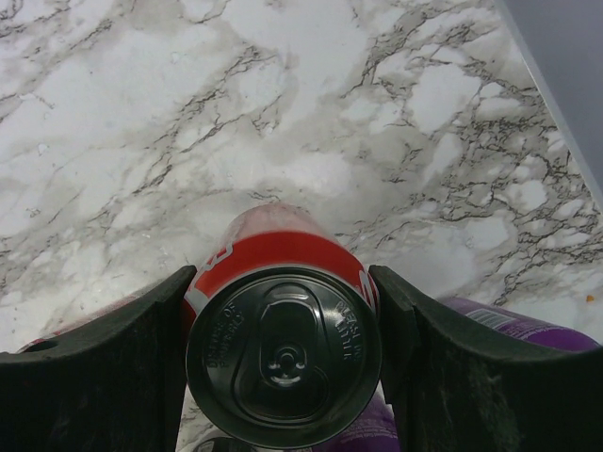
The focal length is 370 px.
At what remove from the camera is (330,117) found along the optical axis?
0.252 metres

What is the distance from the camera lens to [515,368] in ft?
0.175

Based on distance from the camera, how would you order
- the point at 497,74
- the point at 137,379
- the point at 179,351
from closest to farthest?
the point at 137,379 → the point at 179,351 → the point at 497,74

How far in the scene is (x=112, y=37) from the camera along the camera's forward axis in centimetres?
23.8

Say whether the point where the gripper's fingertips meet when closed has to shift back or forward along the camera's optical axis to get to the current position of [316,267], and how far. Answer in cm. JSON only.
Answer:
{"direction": "back", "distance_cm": 4.8}

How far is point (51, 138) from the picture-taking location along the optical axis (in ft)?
0.766

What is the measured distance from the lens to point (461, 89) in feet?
0.857

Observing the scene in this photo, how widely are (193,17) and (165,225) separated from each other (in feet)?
0.456

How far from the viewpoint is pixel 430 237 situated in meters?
0.257

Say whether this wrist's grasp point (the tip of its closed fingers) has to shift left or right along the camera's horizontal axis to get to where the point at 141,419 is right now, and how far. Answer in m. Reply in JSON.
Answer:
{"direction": "left", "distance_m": 0.033}

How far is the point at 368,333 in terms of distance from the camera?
10.5 cm

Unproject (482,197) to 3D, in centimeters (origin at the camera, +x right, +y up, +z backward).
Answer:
(12.7, 2.2, -26.2)

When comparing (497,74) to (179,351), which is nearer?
(179,351)

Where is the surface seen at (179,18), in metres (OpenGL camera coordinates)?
(-0.082, 0.138, -0.243)

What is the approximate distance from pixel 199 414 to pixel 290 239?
18.5 centimetres

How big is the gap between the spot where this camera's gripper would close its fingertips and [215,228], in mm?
108

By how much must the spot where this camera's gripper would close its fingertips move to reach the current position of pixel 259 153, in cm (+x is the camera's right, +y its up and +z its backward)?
(-2.2, 6.8, -9.7)

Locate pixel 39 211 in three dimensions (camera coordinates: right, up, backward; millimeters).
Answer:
(-167, 10, -232)

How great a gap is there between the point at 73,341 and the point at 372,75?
0.239 metres

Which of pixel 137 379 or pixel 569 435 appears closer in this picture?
pixel 569 435

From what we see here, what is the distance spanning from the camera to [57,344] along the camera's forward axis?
78mm

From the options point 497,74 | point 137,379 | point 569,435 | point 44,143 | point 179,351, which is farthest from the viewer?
point 497,74

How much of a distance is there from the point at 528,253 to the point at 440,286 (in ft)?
0.231

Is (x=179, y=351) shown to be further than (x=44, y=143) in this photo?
No

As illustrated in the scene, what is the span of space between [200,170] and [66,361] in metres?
0.191

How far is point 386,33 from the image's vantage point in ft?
0.842

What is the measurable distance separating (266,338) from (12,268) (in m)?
0.215
